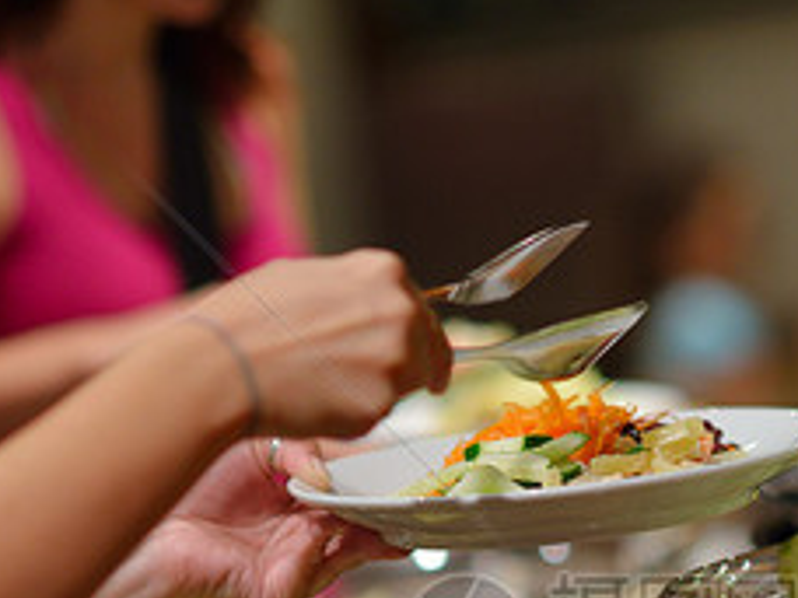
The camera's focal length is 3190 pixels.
Depth of the metal serving spoon seen at (x=558, y=344) from the viewer? (in metres)

About 1.47 metres.

